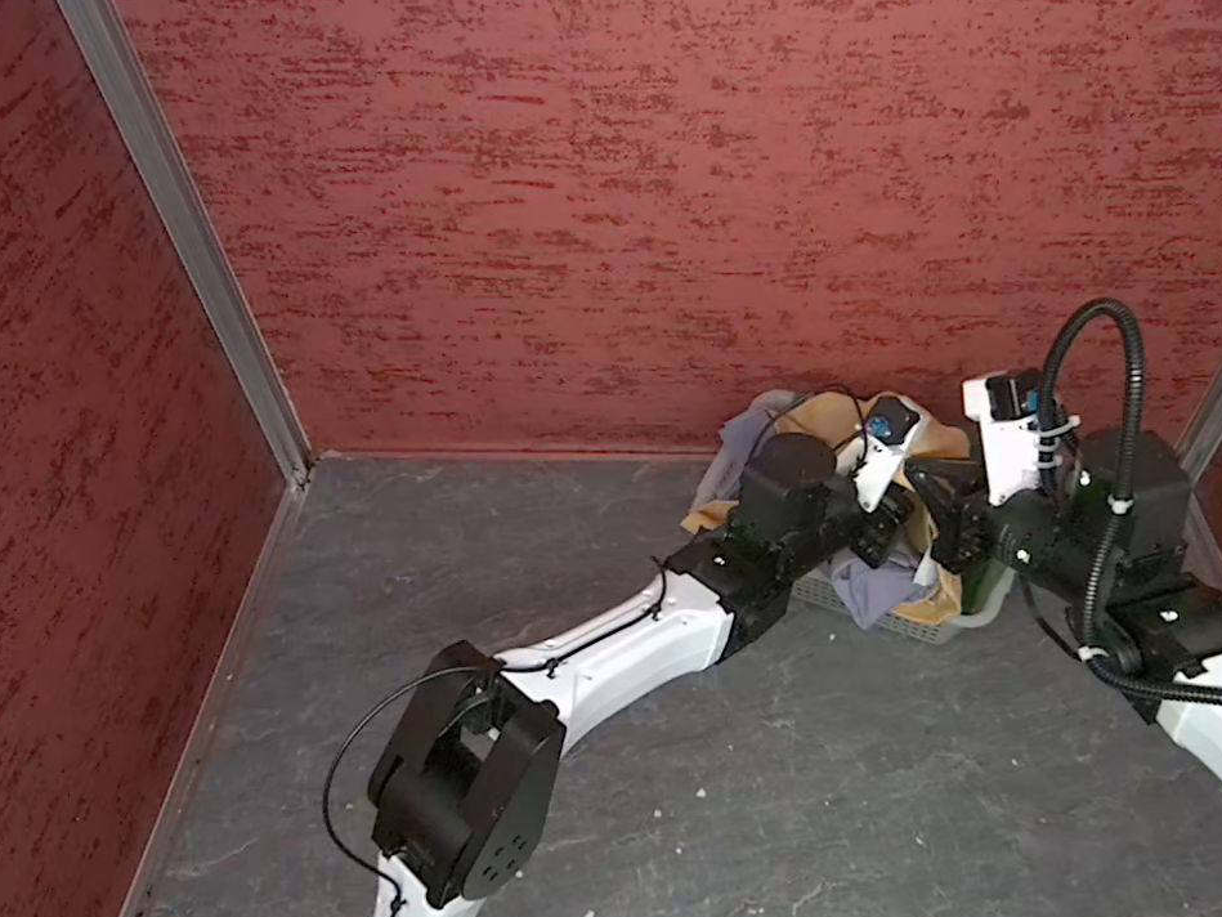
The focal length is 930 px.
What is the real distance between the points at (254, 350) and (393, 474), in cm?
22.1
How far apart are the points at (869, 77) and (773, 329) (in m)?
0.30
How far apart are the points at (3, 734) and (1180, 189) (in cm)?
122.2
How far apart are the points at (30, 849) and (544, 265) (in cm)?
73.8
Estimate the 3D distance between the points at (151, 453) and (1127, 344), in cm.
91.3
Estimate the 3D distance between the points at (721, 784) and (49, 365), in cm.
72.1
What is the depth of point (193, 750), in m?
1.02
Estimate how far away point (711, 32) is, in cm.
85.9
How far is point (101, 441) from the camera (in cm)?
87.6
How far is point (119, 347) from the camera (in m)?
0.91
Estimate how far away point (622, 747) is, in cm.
97.7
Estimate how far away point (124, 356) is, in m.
0.91
